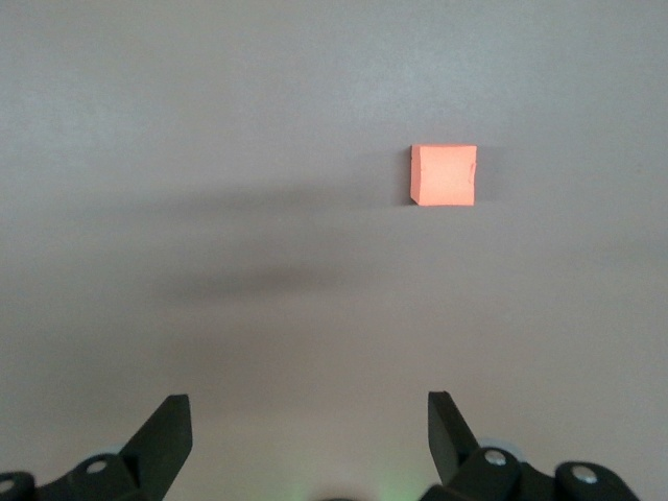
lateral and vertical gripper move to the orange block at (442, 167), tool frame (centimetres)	12.6 to the right; 11.8 up
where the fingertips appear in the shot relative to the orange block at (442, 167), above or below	below
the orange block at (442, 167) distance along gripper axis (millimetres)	282
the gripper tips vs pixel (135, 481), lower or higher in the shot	higher
